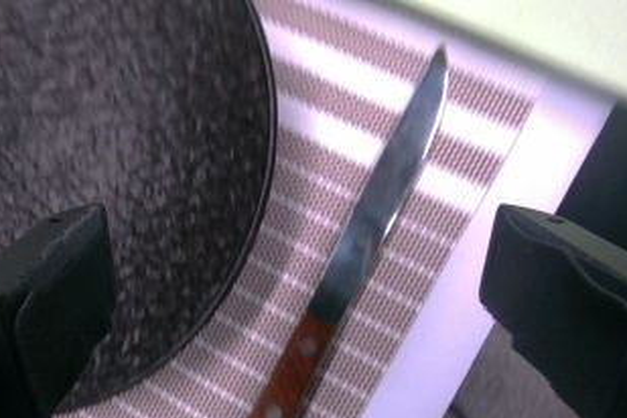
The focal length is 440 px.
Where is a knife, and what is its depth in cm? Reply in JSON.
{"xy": [356, 274], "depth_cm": 15.8}
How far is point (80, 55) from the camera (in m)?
0.168
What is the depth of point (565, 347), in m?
0.078
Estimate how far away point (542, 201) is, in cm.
15.0
